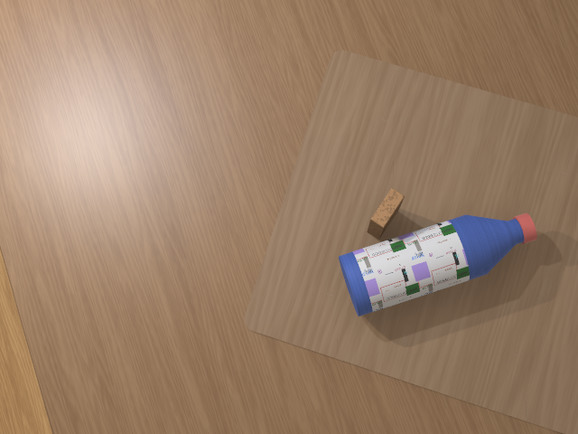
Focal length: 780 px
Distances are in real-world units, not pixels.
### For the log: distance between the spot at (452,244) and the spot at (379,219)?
78 millimeters

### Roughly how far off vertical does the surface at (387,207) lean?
90 deg

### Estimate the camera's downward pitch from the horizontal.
79 deg

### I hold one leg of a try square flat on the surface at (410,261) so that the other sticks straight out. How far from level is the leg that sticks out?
88 deg

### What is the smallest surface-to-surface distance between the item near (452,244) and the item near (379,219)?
7 millimeters

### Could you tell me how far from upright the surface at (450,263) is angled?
67 deg

